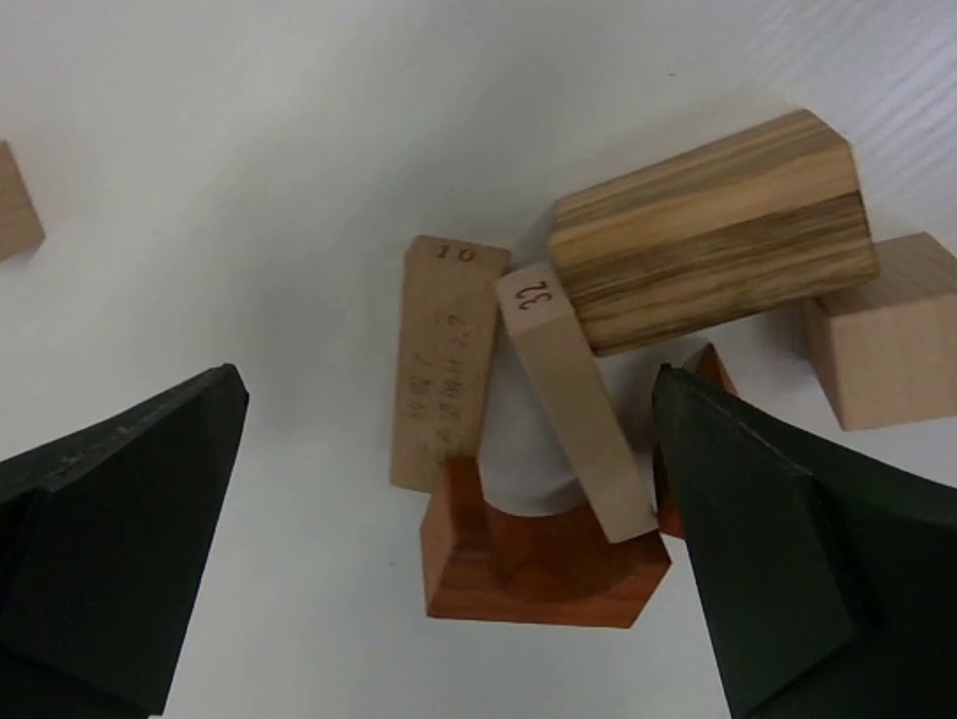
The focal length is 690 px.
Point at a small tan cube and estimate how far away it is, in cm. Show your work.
Position in the image: (899, 343)
Edge pixels: (887, 242), (915, 420)
Size in the image = sqrt((915 - 887)^2 + (420 - 242)^2) = 180 px
Actual size: about 4.0 cm
Distance from the camera = focal length * actual size / size in the image = 690 * 4.0 / 180 = 15.3 cm
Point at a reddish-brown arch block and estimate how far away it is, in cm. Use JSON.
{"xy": [495, 567], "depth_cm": 17.4}
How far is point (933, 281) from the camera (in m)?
0.140
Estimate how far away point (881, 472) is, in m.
0.086
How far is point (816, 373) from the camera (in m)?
0.167
